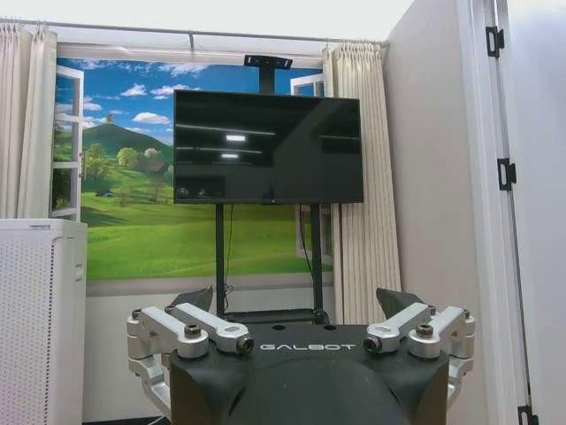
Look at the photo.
How far is the point at x=158, y=120 from me, looking through this camera? (Unit: m) No need to be exact. Tell me briefly. The camera is 1.9 m from the point at x=158, y=120.
Which is at less depth: the point at x=281, y=312 or the point at x=81, y=336? Tell me briefly. That would be the point at x=81, y=336.
Given 1 m, is the point at x=433, y=276 nearer the camera than that? Reply YES or NO. NO.
